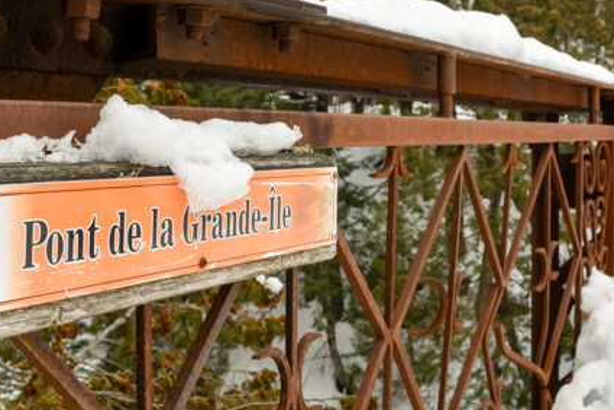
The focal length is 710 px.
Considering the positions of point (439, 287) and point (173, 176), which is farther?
point (439, 287)

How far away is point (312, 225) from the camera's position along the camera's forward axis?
1.39 meters

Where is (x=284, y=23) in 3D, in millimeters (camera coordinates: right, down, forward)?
(-46, -381, 1484)

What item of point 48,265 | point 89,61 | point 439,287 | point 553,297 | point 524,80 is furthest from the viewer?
point 553,297

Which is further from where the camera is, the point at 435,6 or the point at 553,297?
the point at 553,297

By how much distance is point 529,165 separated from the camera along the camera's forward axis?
33.2 ft

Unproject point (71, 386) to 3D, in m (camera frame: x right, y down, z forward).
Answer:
(-0.35, 0.27, 1.12)

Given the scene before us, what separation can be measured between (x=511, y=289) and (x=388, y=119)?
9.88m

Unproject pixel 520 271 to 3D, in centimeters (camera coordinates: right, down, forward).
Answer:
(295, 92, 963)

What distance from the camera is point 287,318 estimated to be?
5.11 ft

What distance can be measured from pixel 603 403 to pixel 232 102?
7.26 metres

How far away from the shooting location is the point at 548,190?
292cm

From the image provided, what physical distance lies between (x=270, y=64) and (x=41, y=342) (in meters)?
0.76

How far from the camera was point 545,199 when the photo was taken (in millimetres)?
2949

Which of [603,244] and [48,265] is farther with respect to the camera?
[603,244]

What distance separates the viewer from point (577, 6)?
10530 mm

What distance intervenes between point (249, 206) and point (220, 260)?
11cm

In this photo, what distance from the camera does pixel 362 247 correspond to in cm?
1057

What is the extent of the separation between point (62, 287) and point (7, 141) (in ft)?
0.66

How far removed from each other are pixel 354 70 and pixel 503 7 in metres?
9.10

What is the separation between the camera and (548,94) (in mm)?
2852

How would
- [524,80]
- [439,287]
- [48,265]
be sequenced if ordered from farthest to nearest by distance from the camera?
1. [524,80]
2. [439,287]
3. [48,265]

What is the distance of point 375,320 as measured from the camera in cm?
174
